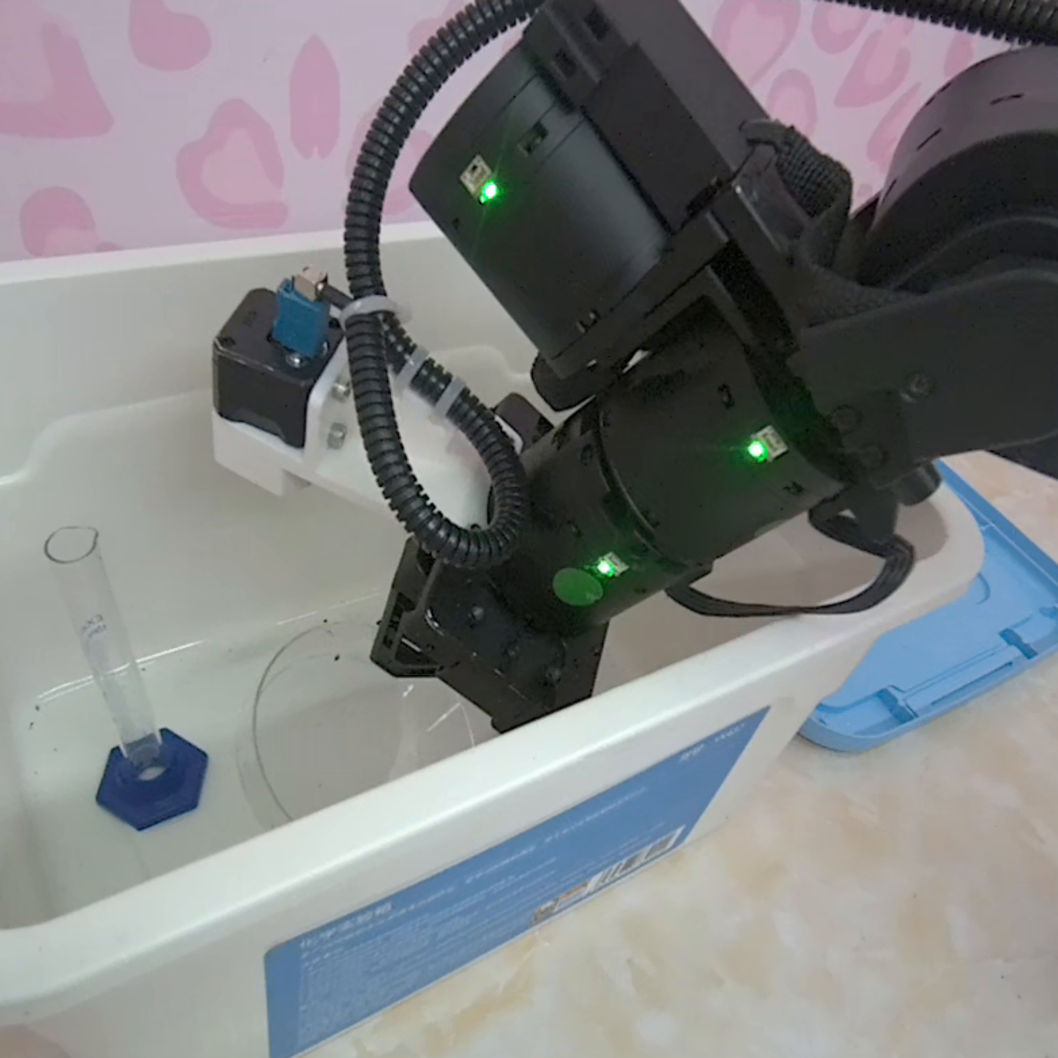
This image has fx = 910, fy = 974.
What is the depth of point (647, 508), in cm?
24.4
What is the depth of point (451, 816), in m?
0.200
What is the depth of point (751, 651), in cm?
24.7
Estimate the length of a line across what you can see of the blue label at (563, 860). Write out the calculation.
Real span ≈ 18.0 cm
Edges: (268, 1008), (724, 780)
Apparent span = √((724 − 268)² + (1008 − 780)²) = 510 px
